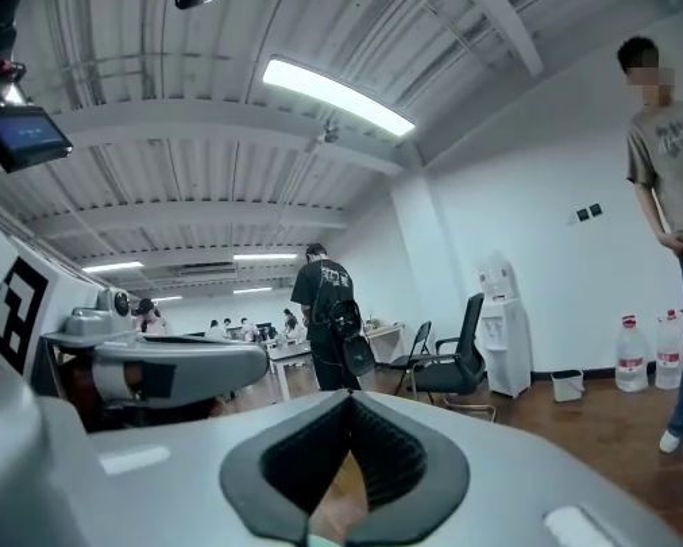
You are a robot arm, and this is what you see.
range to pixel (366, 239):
10.4 ft
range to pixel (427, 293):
6.8 ft
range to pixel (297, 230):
13.4 ft
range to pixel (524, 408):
3.2 ft
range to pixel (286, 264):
15.7 ft
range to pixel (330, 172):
8.5 ft
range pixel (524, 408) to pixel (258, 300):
16.2 ft
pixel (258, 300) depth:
15.2 ft
